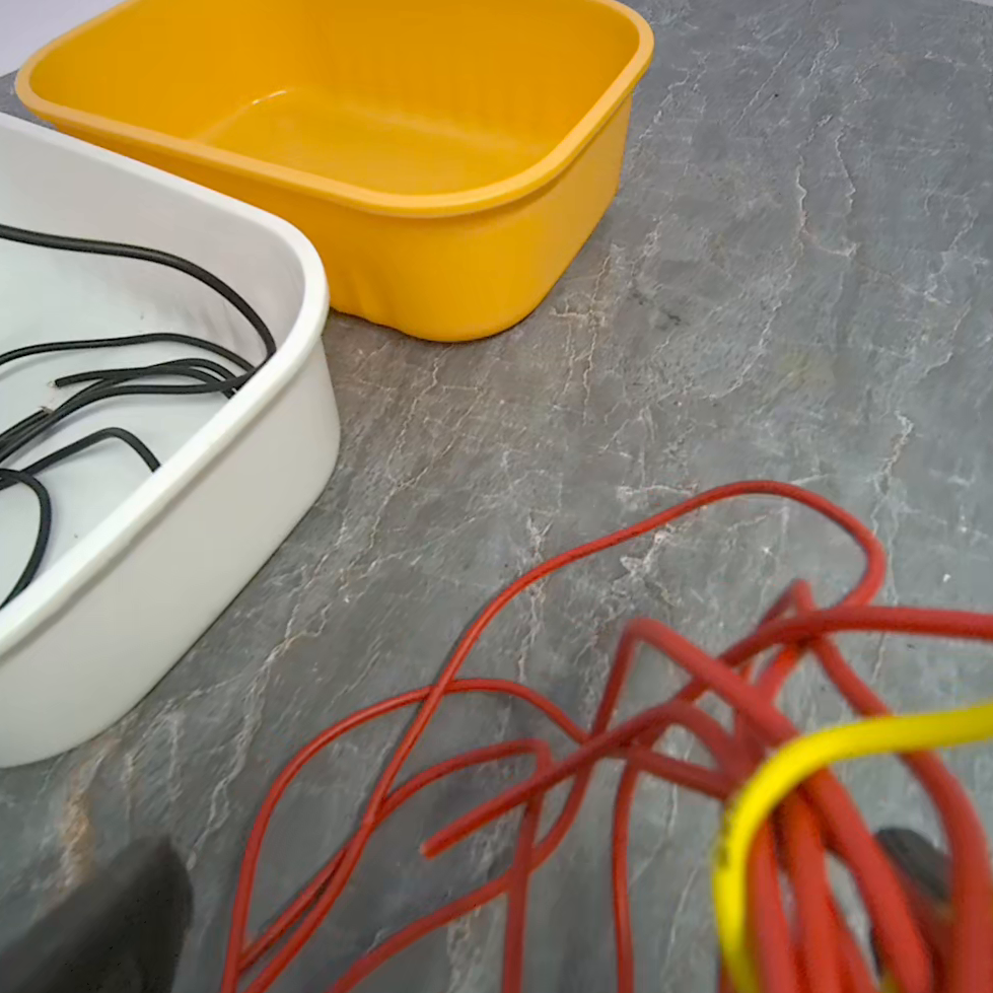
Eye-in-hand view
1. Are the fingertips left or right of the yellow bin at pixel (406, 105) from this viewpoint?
right
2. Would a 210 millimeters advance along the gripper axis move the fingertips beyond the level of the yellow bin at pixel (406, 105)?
nope
